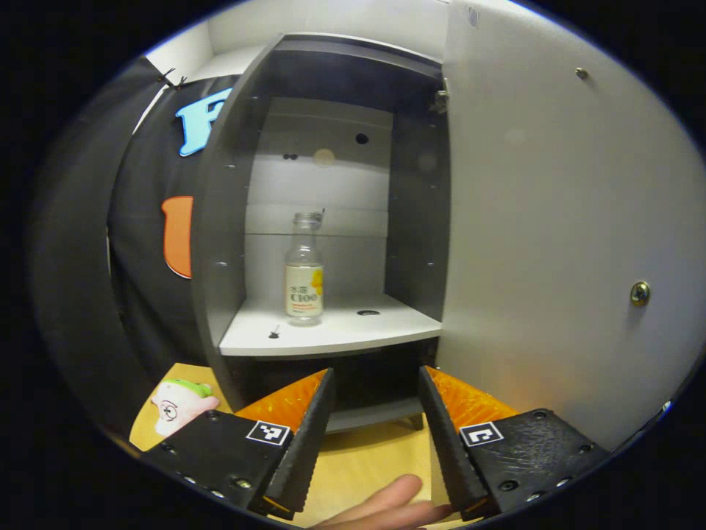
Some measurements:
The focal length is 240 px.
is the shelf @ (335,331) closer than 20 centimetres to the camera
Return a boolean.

false

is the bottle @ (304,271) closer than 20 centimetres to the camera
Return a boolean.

false

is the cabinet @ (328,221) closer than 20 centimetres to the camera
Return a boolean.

false

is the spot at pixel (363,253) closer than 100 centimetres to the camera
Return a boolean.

true

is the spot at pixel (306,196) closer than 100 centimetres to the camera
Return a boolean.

true

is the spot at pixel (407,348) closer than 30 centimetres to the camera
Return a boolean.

false

